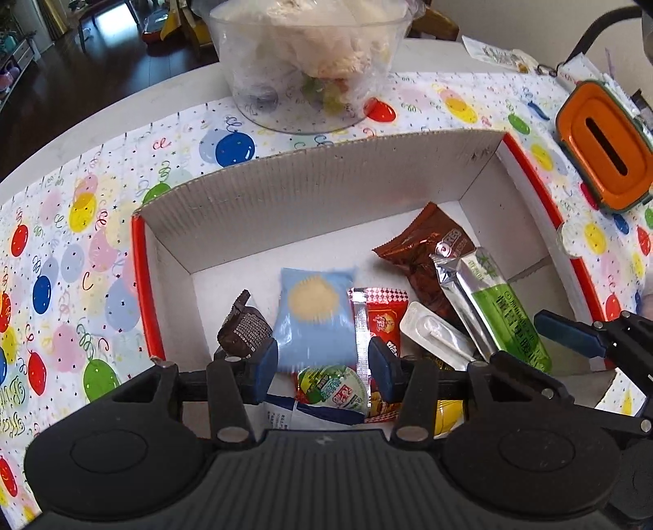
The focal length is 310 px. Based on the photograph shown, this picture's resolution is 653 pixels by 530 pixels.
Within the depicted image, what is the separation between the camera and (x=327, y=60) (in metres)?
0.228

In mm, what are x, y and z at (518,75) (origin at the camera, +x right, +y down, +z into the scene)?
(372, -378, 404)

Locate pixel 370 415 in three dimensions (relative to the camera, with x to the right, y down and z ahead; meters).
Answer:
(0.033, 0.100, 0.196)

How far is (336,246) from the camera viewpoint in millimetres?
271

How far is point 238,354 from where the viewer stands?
0.196 m

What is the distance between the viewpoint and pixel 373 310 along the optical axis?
22.7cm

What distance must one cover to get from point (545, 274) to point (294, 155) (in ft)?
0.689

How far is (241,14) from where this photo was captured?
0.176 meters

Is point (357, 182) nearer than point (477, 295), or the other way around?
point (477, 295)

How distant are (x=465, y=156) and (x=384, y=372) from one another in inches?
7.73

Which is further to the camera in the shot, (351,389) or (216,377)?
(351,389)

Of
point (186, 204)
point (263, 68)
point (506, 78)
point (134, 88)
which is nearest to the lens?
point (186, 204)

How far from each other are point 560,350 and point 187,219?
0.297 metres

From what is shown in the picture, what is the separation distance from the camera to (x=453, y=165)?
9.10 inches

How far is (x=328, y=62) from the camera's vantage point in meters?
0.232

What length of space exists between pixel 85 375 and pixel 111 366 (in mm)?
37

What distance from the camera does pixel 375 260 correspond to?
0.269m

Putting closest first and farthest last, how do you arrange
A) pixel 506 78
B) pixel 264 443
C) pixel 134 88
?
pixel 264 443
pixel 506 78
pixel 134 88

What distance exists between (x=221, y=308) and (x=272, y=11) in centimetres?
24.2

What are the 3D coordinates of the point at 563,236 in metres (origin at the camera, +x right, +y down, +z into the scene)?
(0.180, -0.027, 0.177)

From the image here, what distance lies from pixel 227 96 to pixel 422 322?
0.349 meters

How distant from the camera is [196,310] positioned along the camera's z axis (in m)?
0.235

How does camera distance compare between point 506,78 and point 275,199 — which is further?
point 506,78
